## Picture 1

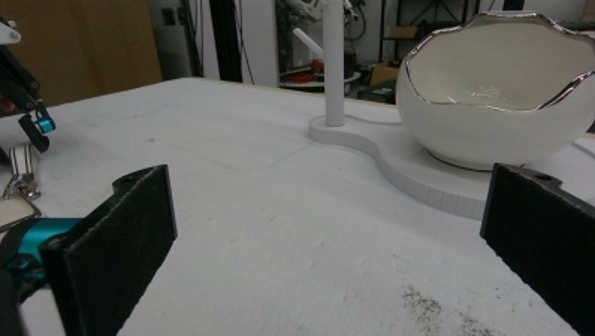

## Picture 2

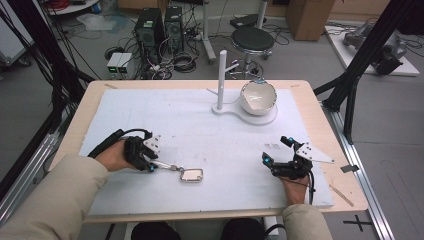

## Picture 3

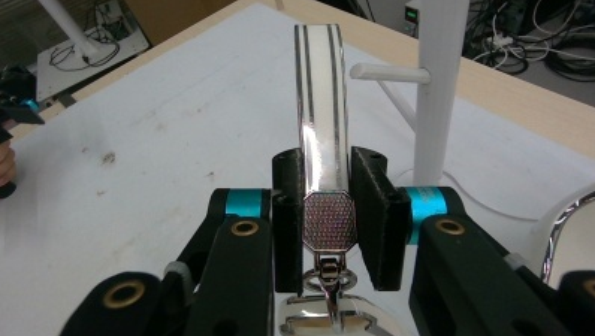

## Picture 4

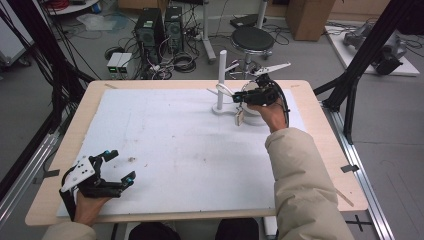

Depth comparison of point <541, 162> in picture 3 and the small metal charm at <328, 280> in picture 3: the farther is point <541, 162> in picture 3.
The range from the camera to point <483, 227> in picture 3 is nine inches.
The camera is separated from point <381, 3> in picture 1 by one hundred ten inches.
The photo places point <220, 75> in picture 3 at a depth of eighteen inches.
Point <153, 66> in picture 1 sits seventy-five inches from the camera.
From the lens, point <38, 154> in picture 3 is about seventeen inches away.
